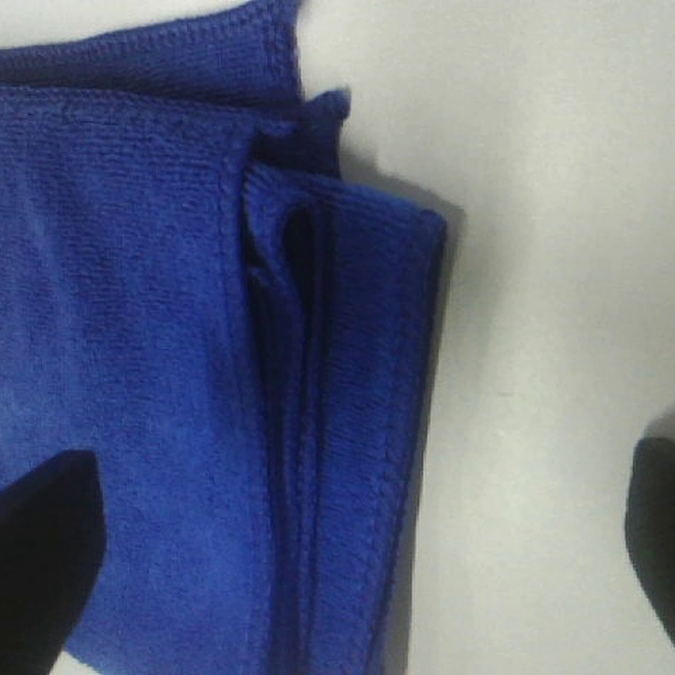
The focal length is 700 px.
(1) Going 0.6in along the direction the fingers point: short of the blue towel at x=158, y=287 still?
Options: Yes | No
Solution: Yes
